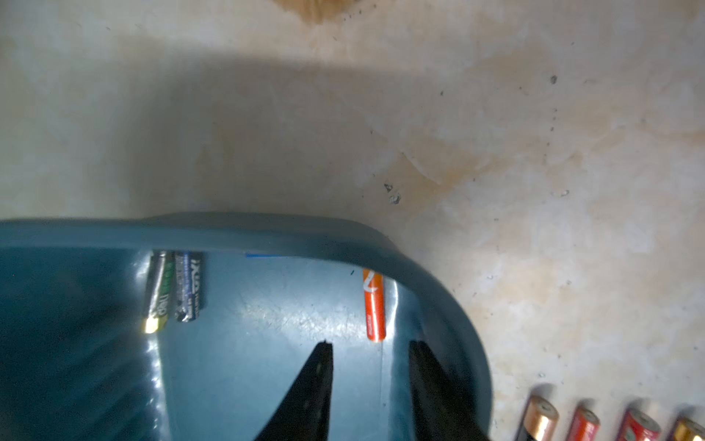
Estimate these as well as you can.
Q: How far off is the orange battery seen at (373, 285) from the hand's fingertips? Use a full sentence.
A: The gap between the jaw tips and the orange battery seen at (373, 285) is about 34 mm.
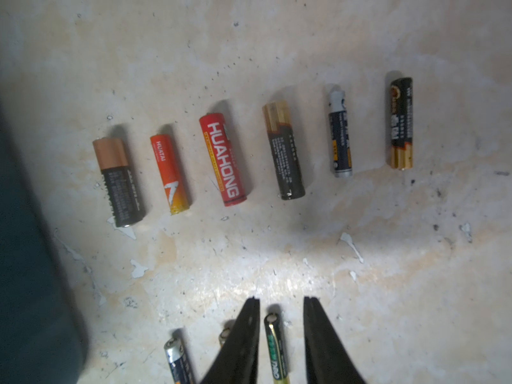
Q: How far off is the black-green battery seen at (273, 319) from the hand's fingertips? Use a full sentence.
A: The gap between the jaw tips and the black-green battery seen at (273, 319) is about 46 mm.
